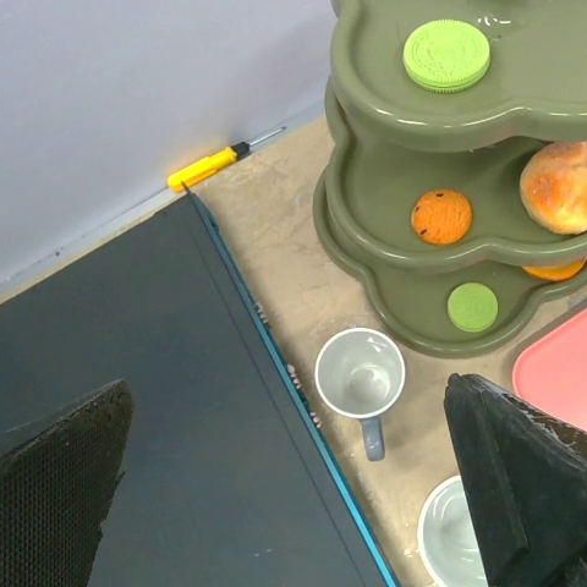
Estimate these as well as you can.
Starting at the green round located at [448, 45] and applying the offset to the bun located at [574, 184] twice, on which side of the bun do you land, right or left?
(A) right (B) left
(A)
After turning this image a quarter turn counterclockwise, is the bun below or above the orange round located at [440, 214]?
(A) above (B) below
(A)
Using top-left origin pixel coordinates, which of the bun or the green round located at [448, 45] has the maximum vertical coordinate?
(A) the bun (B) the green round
(A)
